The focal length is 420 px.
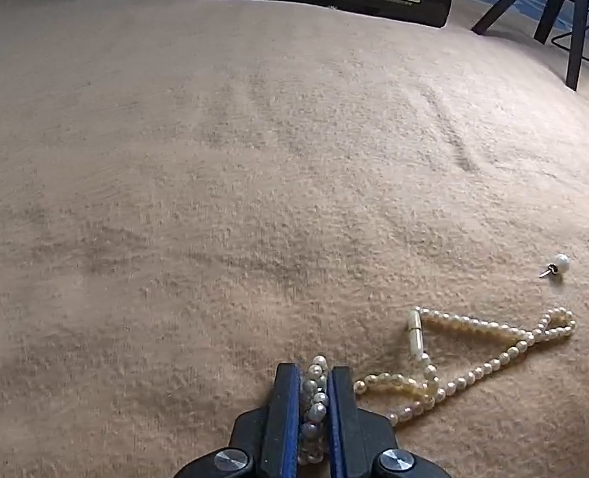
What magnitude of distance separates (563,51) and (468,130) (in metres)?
0.373

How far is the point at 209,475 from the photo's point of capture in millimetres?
70

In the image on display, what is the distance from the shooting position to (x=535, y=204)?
19.5cm

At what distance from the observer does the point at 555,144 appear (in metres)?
0.246

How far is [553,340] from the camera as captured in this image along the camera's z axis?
0.142 meters

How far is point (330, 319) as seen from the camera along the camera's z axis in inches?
5.48

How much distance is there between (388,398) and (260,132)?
0.137 m

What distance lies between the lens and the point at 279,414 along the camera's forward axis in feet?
0.303

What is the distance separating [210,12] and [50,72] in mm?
144

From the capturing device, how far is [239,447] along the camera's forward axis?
7.9 cm

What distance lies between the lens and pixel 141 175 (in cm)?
17.3

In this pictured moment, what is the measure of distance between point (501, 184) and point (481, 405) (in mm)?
124

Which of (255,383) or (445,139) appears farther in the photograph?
(445,139)

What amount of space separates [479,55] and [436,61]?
70mm

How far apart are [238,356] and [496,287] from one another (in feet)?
0.344

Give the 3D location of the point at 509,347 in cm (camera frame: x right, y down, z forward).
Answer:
(8.0, 3.9, 13.9)

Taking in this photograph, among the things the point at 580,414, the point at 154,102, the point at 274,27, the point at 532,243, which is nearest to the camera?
the point at 580,414

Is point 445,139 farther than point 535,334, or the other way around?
point 445,139

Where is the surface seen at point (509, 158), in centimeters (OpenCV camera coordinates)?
(12.5, -5.0, 22.2)

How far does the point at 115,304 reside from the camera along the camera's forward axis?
0.132m

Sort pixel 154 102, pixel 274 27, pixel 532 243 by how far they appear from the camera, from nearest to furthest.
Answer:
pixel 532 243 < pixel 154 102 < pixel 274 27

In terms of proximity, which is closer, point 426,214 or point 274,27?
point 426,214

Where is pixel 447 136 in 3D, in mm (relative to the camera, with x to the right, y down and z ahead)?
(86, -59, 224)
